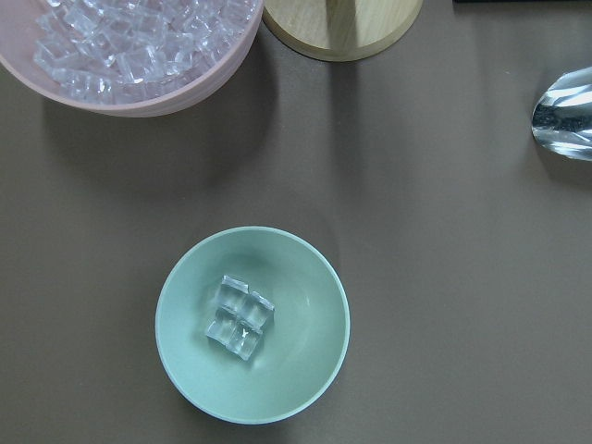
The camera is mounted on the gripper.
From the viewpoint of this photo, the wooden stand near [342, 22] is 14.3 in away.
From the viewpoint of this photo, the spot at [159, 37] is 13.0 in away.
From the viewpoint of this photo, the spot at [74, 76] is 11.6 in away.
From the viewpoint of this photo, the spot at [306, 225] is 14.2 in away.
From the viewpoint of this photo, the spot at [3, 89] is 14.7 in away.
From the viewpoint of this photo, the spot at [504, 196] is 14.1 in away.
